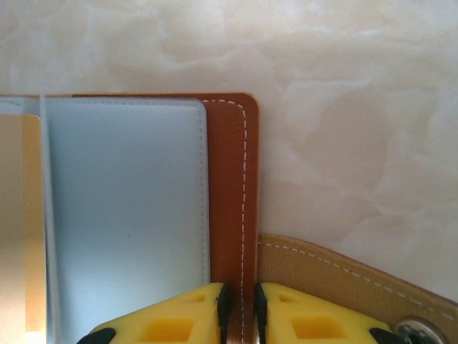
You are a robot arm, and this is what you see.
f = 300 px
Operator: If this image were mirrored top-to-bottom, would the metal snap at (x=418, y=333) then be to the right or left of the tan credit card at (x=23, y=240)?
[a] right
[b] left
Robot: a
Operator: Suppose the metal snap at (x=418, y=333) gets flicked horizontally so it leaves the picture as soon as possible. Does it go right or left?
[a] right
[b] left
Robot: a
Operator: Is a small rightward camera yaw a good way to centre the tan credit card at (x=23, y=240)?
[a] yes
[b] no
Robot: b
